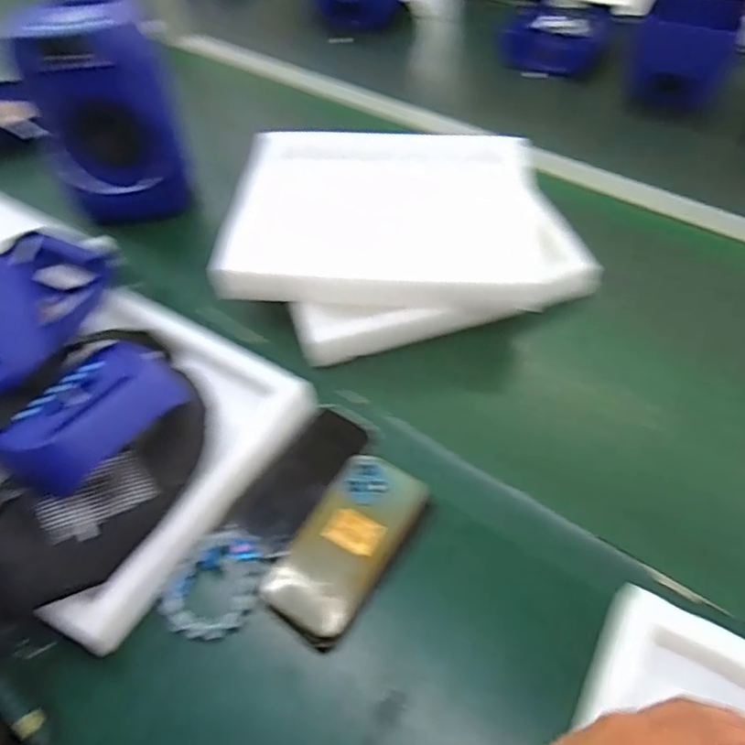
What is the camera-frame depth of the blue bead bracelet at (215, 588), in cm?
50.2
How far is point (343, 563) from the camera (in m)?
0.513
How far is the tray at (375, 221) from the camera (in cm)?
71.9
